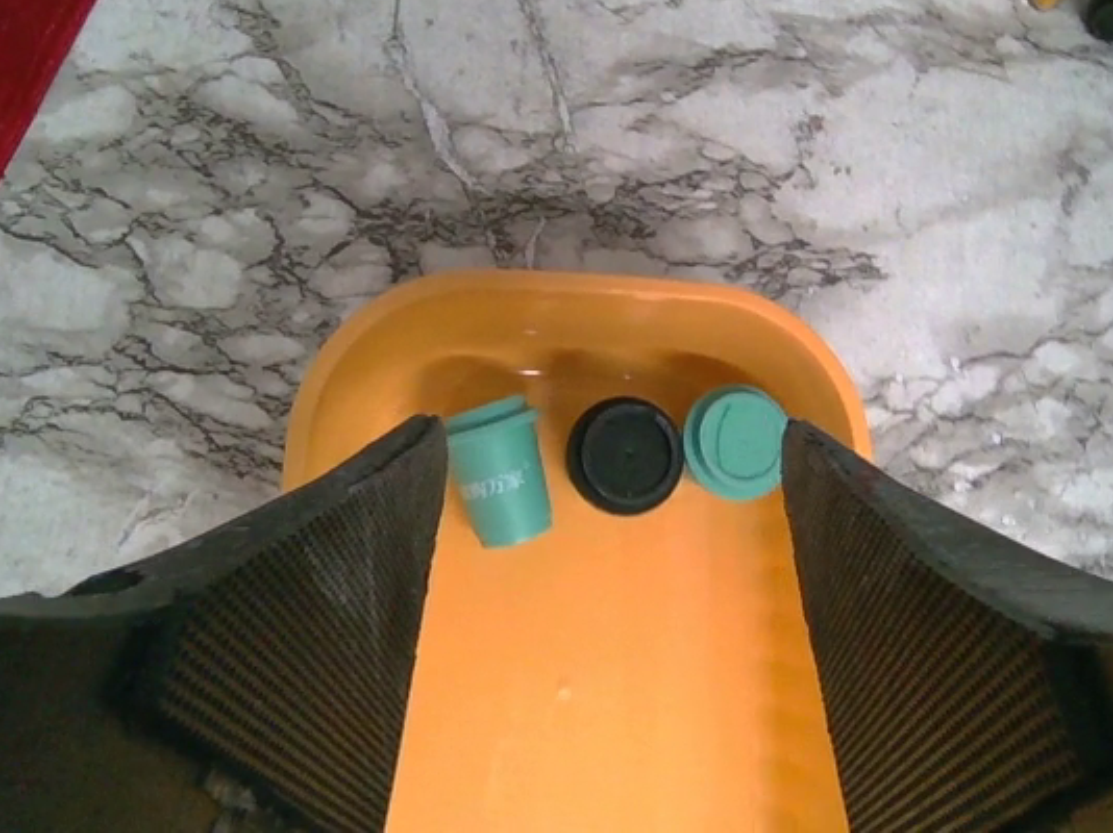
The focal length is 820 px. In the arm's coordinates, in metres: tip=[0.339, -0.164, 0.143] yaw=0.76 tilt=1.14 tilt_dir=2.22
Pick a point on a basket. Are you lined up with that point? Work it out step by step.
Basket: at (603, 688)
Where the gripper would land if lowered straight down: (524, 477)
Error right in the image ~ 0.031 m
Error up in the image ~ -0.067 m
Image right, in the arm's axes = (cos(yaw), sin(yaw)) = (cos(0.76), sin(0.76)) = (0.725, 0.689)
Image up, in the arm's axes = (-sin(yaw), cos(yaw)) = (-0.689, 0.725)
Move = error right * image right + error up * image up = 0.031 * (0.725, 0.689) + (-0.067) * (-0.689, 0.725) = (0.069, -0.027) m
New position = tip + move = (0.339, -0.164) + (0.069, -0.027) = (0.408, -0.191) m
Length of the move = sqrt(0.069**2 + (-0.027)**2) = 0.074 m
Lined up (within 0.02 m)? 0.074 >= 0.02, so no
